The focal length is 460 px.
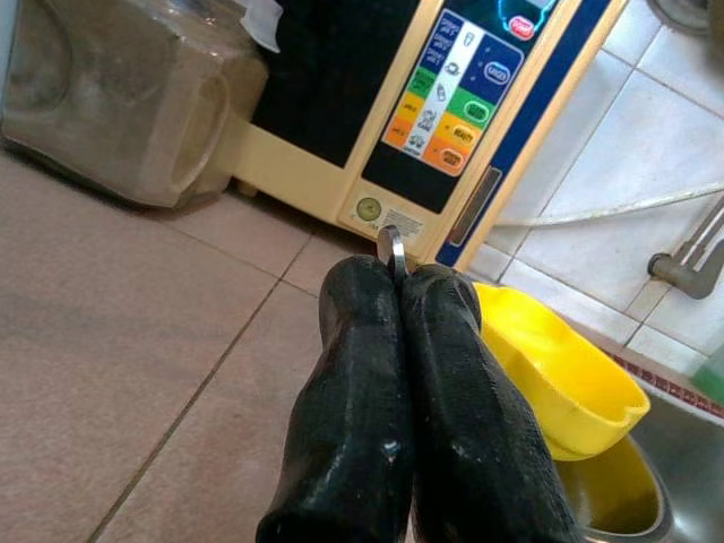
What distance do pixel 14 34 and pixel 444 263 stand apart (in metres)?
0.309

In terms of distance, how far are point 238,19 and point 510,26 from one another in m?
0.186

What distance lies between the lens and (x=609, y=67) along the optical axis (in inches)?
19.14

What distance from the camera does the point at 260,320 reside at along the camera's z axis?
9.44 inches

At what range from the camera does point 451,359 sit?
66 mm

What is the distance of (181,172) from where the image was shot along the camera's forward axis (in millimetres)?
269

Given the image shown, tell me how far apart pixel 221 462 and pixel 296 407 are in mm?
104

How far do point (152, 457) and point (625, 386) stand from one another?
0.222 metres

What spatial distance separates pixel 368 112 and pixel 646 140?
13.99 inches

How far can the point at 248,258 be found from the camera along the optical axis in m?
0.296

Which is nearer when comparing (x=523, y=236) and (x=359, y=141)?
(x=359, y=141)

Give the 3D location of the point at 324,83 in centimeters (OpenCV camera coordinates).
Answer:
(-3.1, -13.6, 33.0)

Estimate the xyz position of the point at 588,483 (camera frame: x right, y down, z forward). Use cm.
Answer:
(10.7, 10.3, 22.0)

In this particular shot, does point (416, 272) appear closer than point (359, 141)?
Yes

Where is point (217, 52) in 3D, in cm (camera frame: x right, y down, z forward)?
(-8.0, -11.7, 24.4)

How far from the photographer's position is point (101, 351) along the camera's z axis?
0.558ft

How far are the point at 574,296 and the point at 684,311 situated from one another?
144 mm

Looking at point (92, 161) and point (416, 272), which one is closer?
point (416, 272)

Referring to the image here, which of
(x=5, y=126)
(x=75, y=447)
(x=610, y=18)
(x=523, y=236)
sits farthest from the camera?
(x=523, y=236)

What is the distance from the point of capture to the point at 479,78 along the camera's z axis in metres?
0.330

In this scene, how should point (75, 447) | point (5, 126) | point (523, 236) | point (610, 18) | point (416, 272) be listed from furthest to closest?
point (523, 236) → point (610, 18) → point (5, 126) → point (75, 447) → point (416, 272)

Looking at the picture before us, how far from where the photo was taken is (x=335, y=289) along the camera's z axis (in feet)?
0.309

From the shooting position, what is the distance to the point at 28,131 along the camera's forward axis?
0.251 metres
